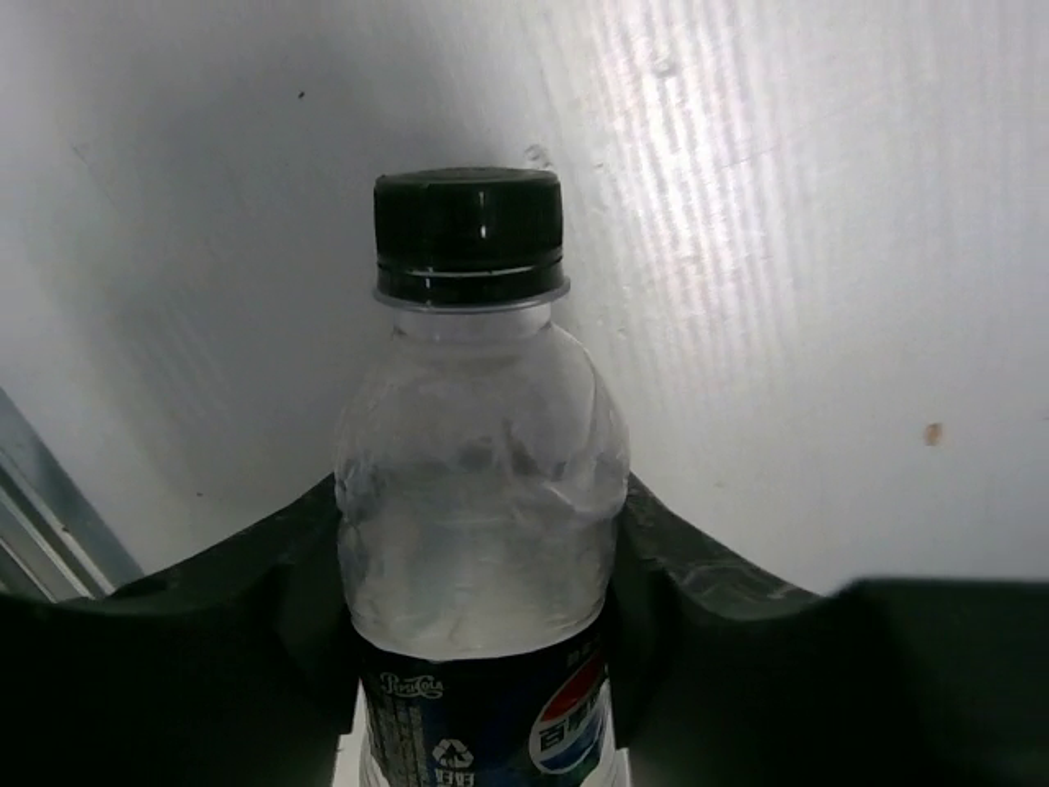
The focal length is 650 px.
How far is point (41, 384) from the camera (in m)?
0.15
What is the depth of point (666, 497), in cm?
16.5
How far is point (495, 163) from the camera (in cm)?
12.9
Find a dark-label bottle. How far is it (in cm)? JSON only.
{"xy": [477, 541], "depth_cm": 9.2}
